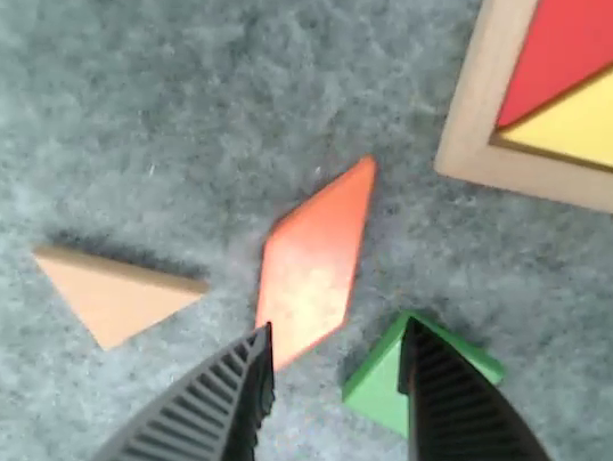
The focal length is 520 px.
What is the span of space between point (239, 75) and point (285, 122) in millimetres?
15

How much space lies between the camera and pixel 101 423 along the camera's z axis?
16.2 centimetres

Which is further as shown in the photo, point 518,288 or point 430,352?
point 518,288

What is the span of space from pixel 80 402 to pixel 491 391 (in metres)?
0.123

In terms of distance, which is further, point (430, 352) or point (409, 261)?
point (409, 261)

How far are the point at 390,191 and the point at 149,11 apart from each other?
2.74 inches

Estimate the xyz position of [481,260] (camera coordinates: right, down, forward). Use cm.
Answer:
(4.8, 0.8, 14.1)

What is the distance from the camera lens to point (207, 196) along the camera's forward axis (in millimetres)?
133

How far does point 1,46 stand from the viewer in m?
0.119

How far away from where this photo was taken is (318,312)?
139 mm

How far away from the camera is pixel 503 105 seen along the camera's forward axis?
4.66 inches

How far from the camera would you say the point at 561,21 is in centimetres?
11.0

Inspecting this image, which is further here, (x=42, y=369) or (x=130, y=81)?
(x=42, y=369)

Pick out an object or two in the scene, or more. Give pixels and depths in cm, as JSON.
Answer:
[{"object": "green square", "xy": [378, 389], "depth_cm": 14.6}, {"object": "tan triangle", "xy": [117, 294], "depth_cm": 13.3}, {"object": "orange parallelogram", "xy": [311, 263], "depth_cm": 13.3}]

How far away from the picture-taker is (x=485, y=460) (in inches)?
3.05

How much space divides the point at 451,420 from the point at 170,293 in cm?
7.8

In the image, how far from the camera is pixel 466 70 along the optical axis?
11.7 cm

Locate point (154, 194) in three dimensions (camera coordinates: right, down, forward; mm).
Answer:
(-38, -9, 132)
